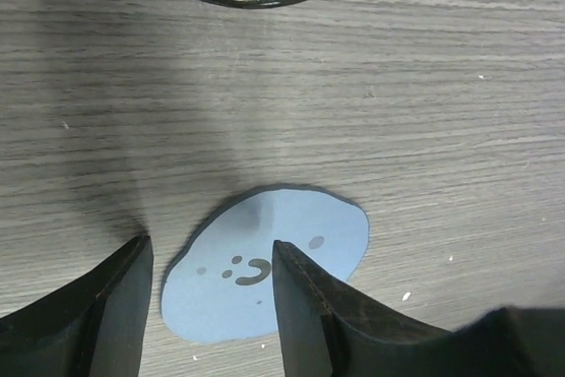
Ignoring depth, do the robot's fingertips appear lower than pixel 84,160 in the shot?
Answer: yes
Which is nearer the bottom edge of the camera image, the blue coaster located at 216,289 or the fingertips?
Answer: the blue coaster located at 216,289
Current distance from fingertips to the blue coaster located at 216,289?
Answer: ~3.2 centimetres
